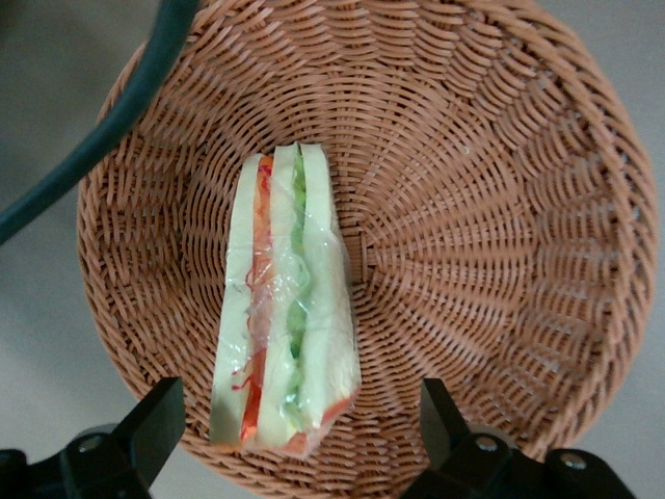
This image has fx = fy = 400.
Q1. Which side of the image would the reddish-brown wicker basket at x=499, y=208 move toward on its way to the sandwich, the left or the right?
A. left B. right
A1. A

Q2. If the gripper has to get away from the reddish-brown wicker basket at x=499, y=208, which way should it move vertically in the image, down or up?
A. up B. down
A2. B

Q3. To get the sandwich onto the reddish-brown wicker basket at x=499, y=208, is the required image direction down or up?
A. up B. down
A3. A

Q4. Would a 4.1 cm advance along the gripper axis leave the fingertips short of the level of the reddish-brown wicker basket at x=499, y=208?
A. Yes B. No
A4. A

